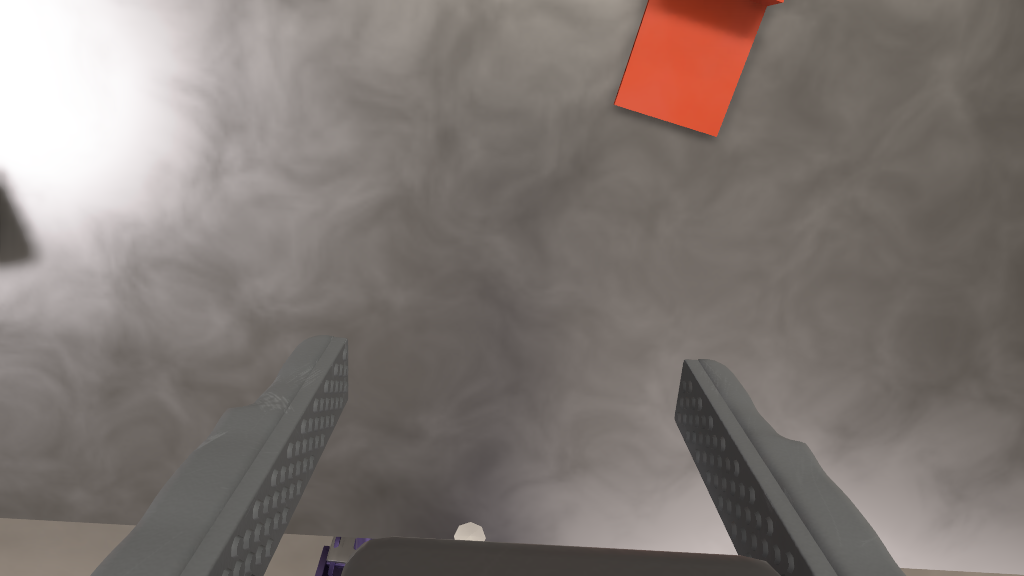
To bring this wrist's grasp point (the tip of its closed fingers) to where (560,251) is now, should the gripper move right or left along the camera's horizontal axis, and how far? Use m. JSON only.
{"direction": "right", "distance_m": 0.028}

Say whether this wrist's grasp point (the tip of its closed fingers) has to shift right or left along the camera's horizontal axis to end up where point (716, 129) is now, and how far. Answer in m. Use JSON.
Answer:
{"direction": "right", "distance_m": 0.112}

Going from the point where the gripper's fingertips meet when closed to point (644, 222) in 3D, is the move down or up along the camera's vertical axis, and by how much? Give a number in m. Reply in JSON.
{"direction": "up", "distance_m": 0.061}

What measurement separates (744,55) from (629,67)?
6.1 centimetres

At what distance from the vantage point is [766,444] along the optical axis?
126 millimetres

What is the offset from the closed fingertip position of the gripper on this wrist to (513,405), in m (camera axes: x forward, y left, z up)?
(0.265, 0.000, -0.052)

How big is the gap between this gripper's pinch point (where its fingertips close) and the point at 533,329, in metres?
0.249

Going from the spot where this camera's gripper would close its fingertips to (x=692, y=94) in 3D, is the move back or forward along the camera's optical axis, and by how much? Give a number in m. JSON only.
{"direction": "forward", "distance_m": 0.202}

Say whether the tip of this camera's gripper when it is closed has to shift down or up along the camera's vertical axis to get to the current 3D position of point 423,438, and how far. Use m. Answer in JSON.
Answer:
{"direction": "down", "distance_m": 0.075}

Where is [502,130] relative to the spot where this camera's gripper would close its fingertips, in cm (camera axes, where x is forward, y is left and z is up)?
(21.1, 0.6, 11.0)

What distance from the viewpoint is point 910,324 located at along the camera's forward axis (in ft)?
1.365

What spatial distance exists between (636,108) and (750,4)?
0.077 m

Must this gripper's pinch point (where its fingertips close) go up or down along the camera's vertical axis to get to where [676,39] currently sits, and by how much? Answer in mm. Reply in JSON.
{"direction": "up", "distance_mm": 154}

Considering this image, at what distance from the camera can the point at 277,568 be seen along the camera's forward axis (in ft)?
4.958

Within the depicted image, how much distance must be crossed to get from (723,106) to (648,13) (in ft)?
0.212

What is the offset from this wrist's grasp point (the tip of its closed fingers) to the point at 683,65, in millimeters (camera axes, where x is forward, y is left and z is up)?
(197, -91, 142)

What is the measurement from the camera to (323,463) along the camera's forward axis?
44.5 cm

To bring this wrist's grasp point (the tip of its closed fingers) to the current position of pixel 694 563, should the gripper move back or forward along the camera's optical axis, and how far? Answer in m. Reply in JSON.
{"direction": "back", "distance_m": 0.120}

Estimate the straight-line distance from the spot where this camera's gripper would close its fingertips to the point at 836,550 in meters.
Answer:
0.084

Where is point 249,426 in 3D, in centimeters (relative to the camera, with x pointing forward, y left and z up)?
(12.0, 4.6, -2.5)
